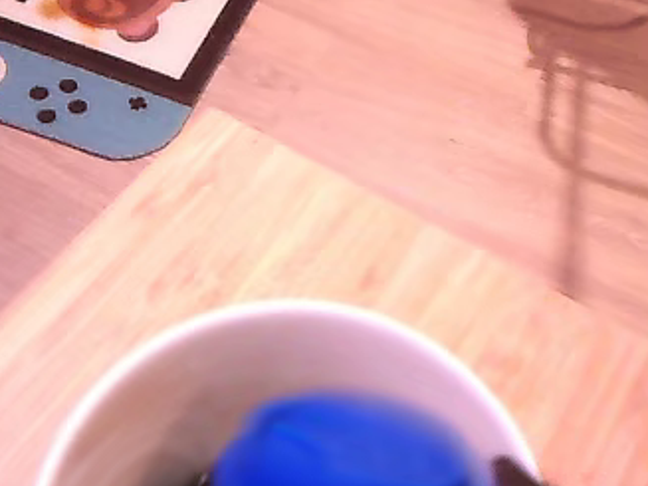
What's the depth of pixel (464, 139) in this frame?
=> 1.27 metres
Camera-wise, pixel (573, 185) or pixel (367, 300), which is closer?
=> pixel (367, 300)
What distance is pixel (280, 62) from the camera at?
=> 1.30 metres
